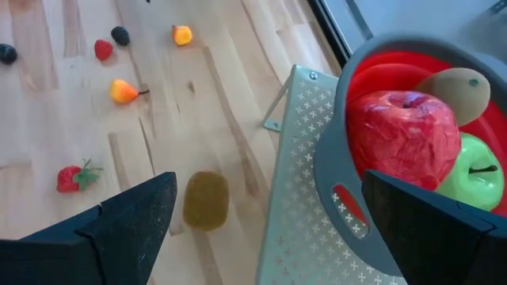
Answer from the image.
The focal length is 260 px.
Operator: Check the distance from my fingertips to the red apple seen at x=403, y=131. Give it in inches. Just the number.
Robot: 3.8
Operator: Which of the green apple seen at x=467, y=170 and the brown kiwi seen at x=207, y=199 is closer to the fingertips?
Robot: green apple
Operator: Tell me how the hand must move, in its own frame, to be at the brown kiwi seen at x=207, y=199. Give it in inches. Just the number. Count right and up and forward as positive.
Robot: (-2.5, -4.6, 6.5)
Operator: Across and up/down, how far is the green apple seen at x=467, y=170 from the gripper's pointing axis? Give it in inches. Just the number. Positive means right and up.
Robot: (6.1, -1.4)
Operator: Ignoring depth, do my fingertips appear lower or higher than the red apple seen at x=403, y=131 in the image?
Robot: lower
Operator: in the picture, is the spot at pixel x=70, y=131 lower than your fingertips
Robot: no
